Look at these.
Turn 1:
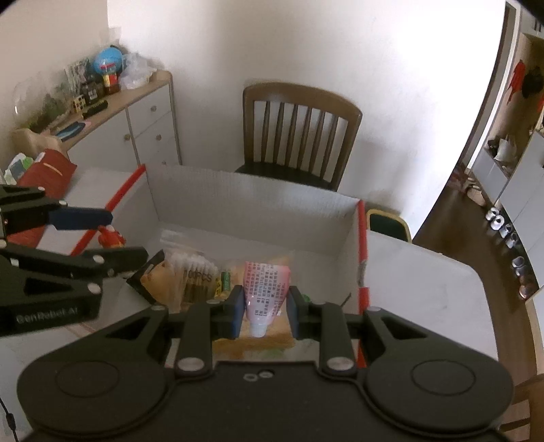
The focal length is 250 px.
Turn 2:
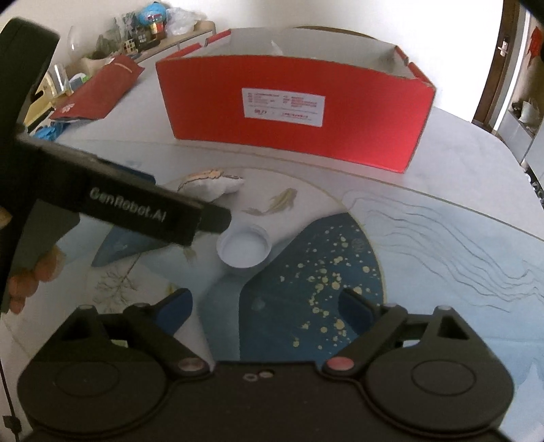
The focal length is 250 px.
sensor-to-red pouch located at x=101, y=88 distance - 0.389 meters
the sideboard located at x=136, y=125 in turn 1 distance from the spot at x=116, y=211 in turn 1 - 0.698 meters
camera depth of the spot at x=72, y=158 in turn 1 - 0.514 meters
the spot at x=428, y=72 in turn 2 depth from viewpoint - 0.762 meters
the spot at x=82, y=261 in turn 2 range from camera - 0.188 meters
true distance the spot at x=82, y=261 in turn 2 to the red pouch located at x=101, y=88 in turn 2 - 0.430 meters
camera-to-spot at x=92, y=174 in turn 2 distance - 0.076 meters
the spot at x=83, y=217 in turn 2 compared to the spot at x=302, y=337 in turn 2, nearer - The spot at x=302, y=337 in turn 2
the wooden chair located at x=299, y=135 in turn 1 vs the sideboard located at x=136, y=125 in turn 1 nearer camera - The sideboard
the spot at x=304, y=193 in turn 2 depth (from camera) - 0.227 meters
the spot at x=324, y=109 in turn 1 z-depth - 0.830 meters
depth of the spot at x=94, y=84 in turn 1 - 0.684 meters
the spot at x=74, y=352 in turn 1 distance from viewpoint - 0.050 meters
